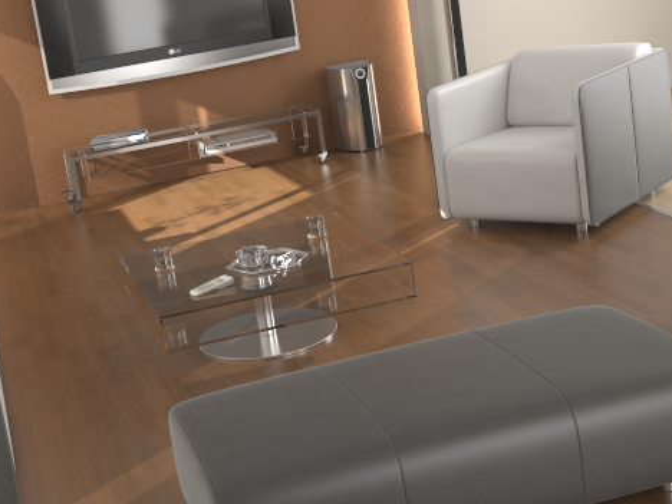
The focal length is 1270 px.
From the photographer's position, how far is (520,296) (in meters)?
4.85

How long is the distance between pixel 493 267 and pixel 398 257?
2.86 ft

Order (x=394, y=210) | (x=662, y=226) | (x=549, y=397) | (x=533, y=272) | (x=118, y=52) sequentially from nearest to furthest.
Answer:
(x=549, y=397)
(x=533, y=272)
(x=662, y=226)
(x=394, y=210)
(x=118, y=52)

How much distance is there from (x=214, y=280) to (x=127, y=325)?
868mm

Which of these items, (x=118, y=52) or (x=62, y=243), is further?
(x=118, y=52)

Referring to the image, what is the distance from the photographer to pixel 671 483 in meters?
3.23

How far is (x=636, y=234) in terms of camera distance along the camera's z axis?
17.8 ft

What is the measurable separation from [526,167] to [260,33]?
286cm

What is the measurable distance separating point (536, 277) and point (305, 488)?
2390 millimetres

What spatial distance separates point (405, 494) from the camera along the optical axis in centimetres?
291

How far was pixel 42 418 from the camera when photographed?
14.0 feet

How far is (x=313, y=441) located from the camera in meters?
2.96

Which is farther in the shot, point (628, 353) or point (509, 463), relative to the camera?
point (628, 353)

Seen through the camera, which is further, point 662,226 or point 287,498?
point 662,226

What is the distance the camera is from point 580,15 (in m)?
8.35

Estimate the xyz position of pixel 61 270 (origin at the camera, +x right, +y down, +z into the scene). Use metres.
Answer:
(-1.35, 0.09, 6.16)

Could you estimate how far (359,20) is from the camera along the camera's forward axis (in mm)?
8162

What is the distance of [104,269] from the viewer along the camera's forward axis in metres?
6.08

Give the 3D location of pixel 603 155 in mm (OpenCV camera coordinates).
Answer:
(1127, -409, 5464)

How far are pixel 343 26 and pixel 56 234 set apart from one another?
241 cm

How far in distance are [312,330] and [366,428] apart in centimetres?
178

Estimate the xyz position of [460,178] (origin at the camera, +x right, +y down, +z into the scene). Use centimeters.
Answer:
(55, -33, 575)

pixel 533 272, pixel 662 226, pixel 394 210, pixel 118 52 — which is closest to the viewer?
pixel 533 272
